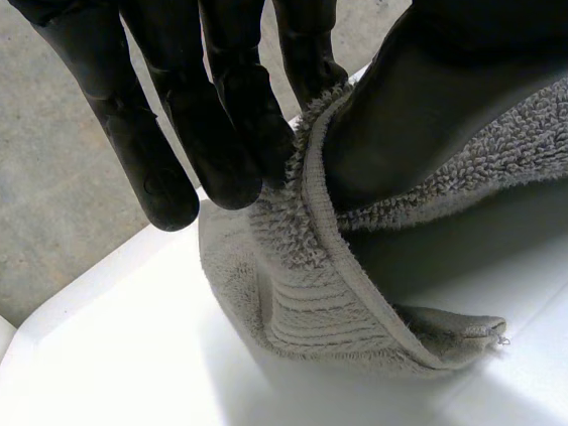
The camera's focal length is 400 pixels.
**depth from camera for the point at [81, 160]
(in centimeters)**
About 56.2 centimeters.

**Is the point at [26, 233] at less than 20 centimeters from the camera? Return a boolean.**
False

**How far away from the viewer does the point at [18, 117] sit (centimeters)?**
About 52.3 centimeters.

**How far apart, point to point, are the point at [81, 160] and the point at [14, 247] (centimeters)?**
About 15.2 centimeters.

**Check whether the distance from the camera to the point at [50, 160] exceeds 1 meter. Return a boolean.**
False

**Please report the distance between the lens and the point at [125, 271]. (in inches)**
About 19.0 inches.

